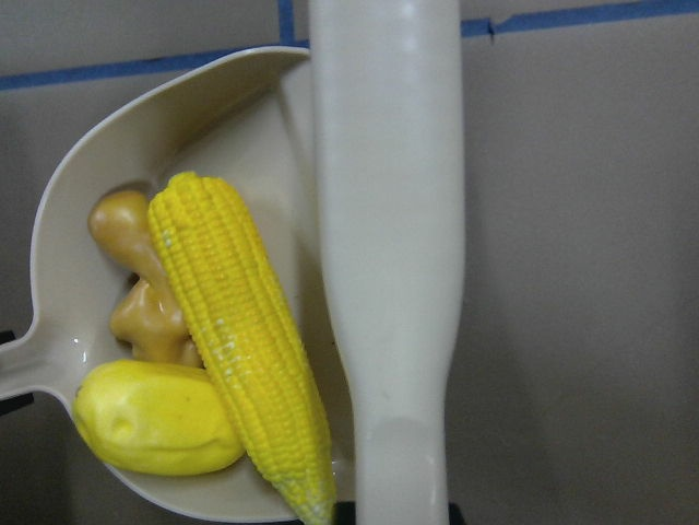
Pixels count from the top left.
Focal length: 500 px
At what distance from the camera does the spot at [625, 295] appear? A rough figure will do.
approx. 30 cm
Has the spot at [128, 369] got more than 12 cm of space between it and the camera? Answer yes or no.
yes
Between the spot at [659, 54] and the spot at [564, 162], how far is it? A rough figure will do.
approx. 8 cm
